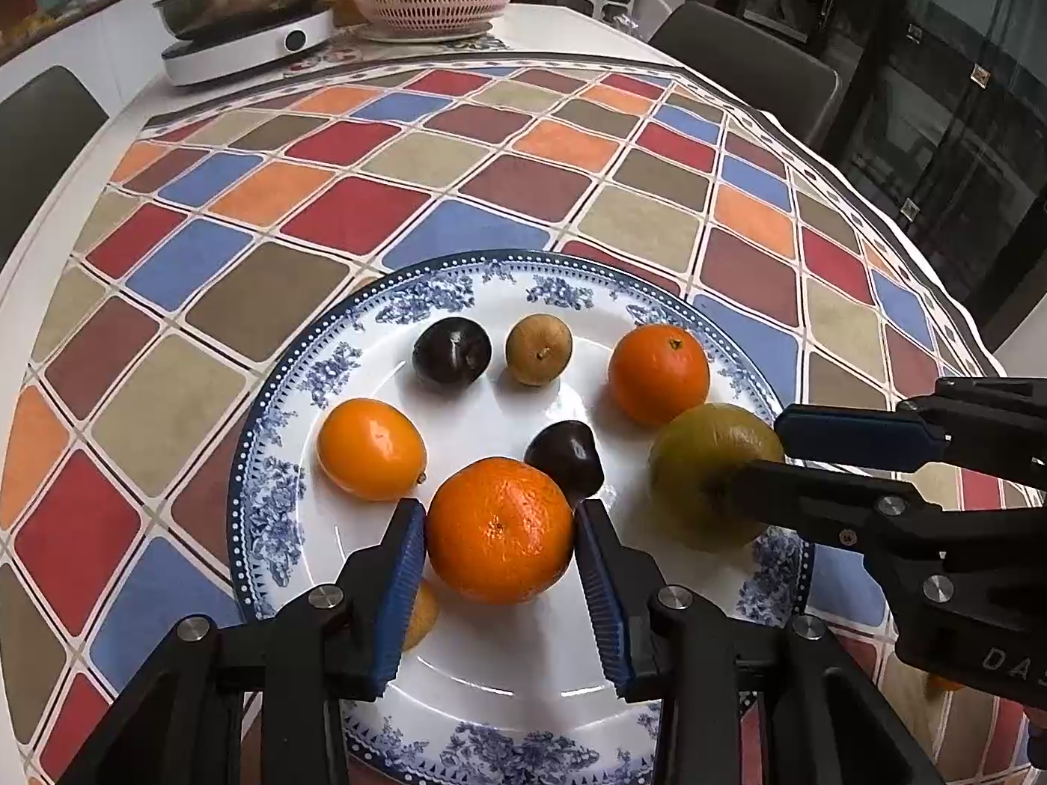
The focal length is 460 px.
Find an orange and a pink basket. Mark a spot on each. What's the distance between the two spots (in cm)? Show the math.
Orange: at (498, 519), depth ≈ 10.4 cm
Pink basket: at (449, 13), depth ≈ 41.6 cm
Offset in the image plane ≈ 49.9 cm
Depth offset = 41.6 - 10.4 = 31.2 cm
Distance = √(offset in the image plane² + depth offset²) = √(49.9² + 31.2²) = 58.9 cm
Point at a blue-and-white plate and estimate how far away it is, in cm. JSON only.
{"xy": [503, 709], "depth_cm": 11.5}
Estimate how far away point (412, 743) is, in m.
0.103
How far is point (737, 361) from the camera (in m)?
0.185
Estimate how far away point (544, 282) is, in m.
0.204
